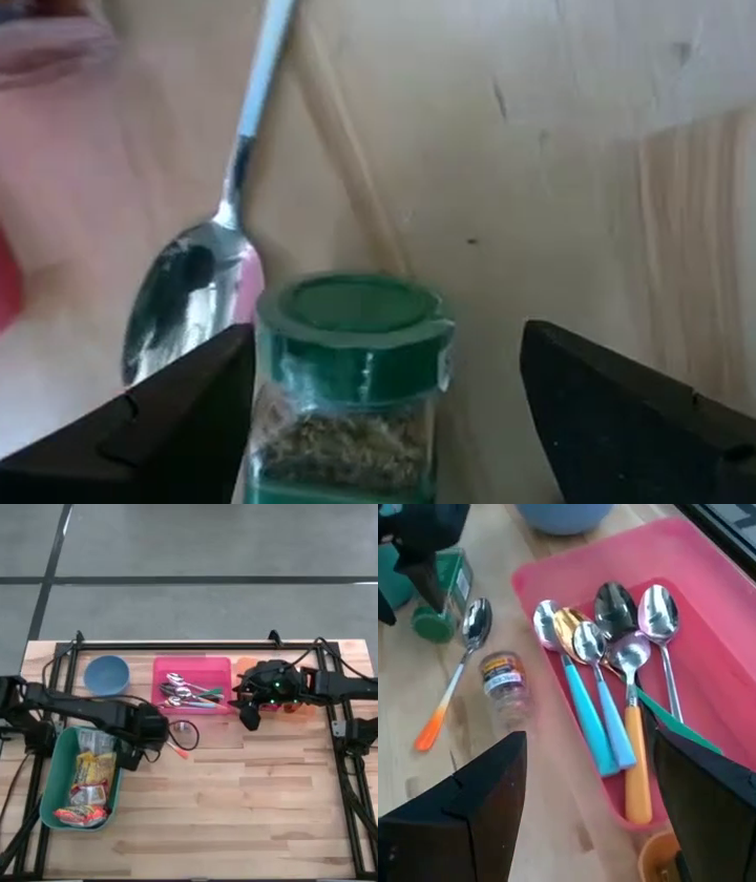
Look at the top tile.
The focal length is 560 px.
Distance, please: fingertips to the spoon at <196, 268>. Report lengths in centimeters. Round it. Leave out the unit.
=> 6
